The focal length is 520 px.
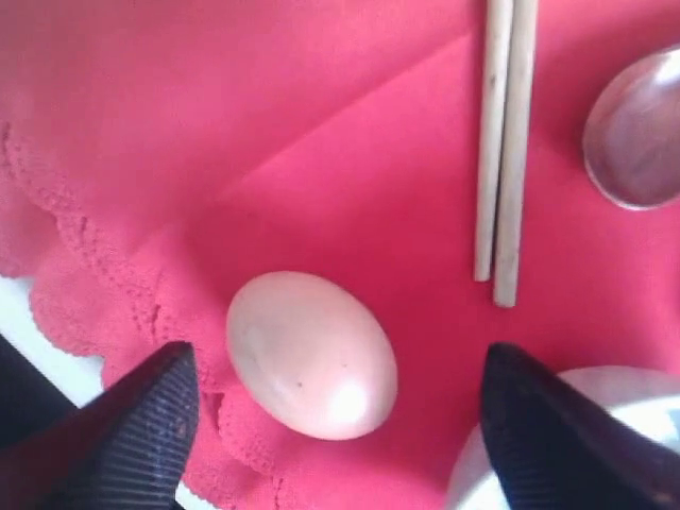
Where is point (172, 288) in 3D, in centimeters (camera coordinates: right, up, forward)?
(-5.4, -1.8, 17.2)

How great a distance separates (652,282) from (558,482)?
0.113 meters

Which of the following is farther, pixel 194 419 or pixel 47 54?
pixel 47 54

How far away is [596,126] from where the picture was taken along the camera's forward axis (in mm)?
147

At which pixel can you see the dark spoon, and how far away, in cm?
(639, 128), 14.8 cm

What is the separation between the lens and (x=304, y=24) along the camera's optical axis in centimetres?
15.4

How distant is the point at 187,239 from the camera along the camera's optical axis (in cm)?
16.9

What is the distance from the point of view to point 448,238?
169 millimetres

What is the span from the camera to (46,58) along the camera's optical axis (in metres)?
0.155

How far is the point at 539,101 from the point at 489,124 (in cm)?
1.6

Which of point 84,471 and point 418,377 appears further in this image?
point 418,377

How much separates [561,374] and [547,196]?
54 mm

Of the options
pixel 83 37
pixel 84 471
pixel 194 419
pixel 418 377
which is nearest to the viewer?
pixel 84 471

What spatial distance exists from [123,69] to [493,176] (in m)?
0.115

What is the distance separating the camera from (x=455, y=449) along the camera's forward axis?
186mm

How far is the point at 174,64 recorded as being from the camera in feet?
0.512

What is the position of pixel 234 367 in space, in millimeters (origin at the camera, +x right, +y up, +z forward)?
(-32, -41, 163)

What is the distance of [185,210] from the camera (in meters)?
0.167
